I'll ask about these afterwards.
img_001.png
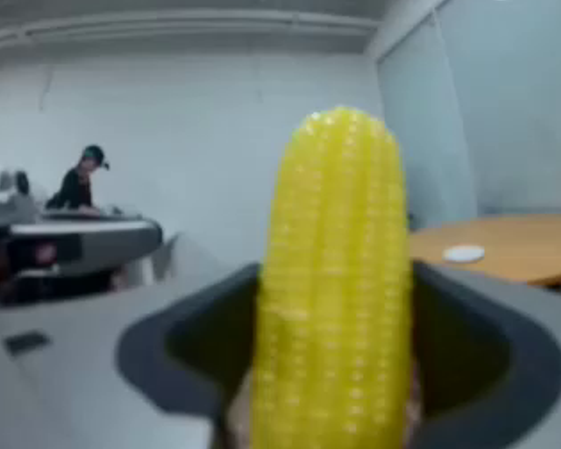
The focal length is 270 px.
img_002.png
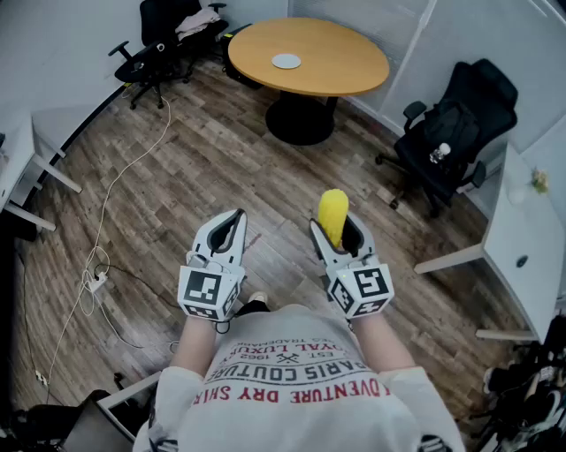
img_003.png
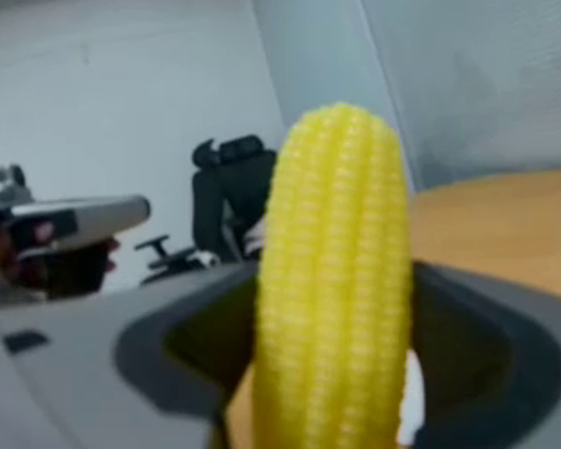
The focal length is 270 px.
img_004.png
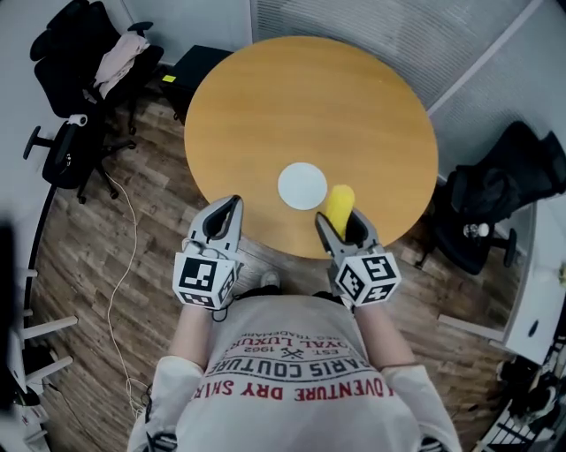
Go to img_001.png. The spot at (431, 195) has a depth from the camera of 7.0 feet.
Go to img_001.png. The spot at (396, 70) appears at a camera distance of 7.2 feet.
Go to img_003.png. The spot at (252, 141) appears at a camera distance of 6.7 feet.
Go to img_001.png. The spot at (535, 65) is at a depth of 2.9 feet.
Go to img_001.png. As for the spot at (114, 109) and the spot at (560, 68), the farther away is the spot at (114, 109).
